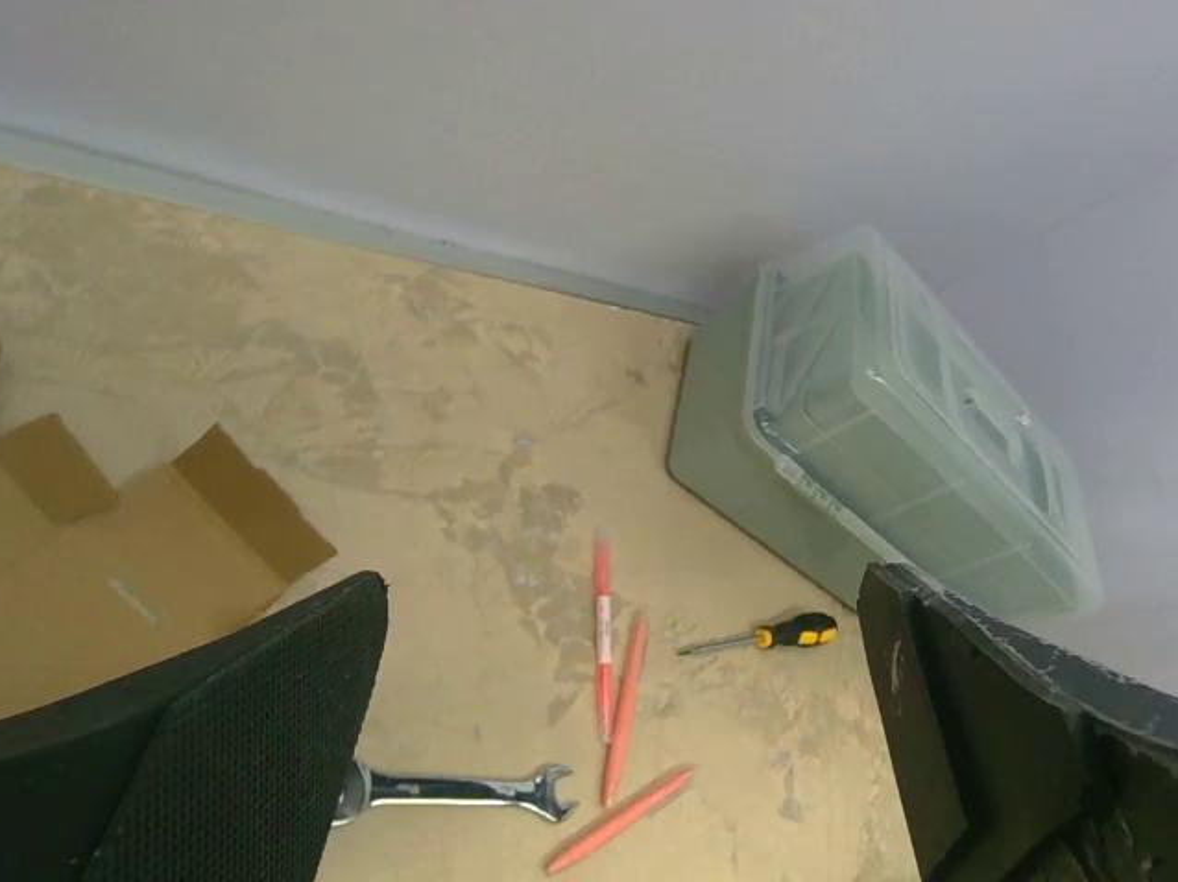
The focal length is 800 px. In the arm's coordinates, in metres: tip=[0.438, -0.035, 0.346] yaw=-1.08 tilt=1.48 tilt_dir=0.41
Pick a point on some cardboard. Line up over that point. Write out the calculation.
Cardboard: at (58, 578)
Where the gripper would land: (141, 812)
Gap right in the picture ≈ -0.066 m
Gap up in the picture ≈ 0.089 m
Picture right, in the arm's axes = (cos(yaw), sin(yaw)) = (cos(-1.08), sin(-1.08)) = (0.471, -0.882)
Picture up, in the arm's axes = (-sin(yaw), cos(yaw)) = (0.882, 0.471)
Move = gap right × picture right + gap up × picture up = -0.066 × (0.471, -0.882) + 0.089 × (0.882, 0.471) = (0.047, 0.100) m
Goal = tip + move = (0.438, -0.035) + (0.047, 0.100) = (0.485, 0.065) m
Length of the move = √(0.047² + 0.100²) = 0.110 m
Lined up to begin with (within 0.02 m)? 0.110 ≥ 0.02, so no
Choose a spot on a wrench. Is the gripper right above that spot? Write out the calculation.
Wrench: at (373, 788)
Where the gripper would land: (141, 812)
Gap right in the picture ≈ 0.103 m
Gap up in the picture ≈ 0.025 m
Picture right, in the arm's axes = (cos(yaw), sin(yaw)) = (cos(-1.08), sin(-1.08)) = (0.471, -0.882)
Picture up, in the arm's axes = (-sin(yaw), cos(yaw)) = (0.882, 0.471)
Move = gap right × picture right + gap up × picture up = 0.103 × (0.471, -0.882) + 0.025 × (0.882, 0.471) = (0.071, -0.079) m
Goal = tip + move = (0.438, -0.035) + (0.071, -0.079) = (0.509, -0.114) m
Length of the move = √(0.071² + (-0.079)²) = 0.106 m
Lined up (within 0.02 m)? 0.106 ≥ 0.02, so no
